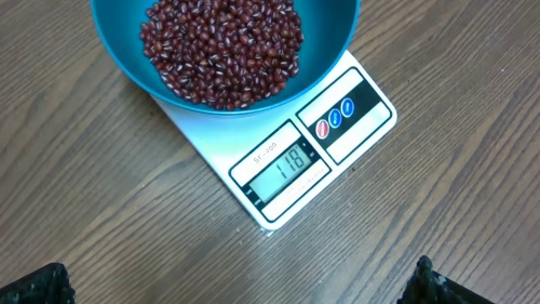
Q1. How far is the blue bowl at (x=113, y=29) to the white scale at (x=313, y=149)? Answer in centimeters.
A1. Around 17.2 cm

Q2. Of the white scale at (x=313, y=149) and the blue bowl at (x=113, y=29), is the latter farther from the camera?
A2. No

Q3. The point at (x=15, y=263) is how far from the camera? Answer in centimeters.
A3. Around 26.3 cm

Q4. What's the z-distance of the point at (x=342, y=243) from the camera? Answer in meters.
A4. Around 0.299 m

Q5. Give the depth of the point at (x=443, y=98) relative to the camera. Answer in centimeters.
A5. Around 33.4 cm

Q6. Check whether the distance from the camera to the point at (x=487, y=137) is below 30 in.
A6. Yes

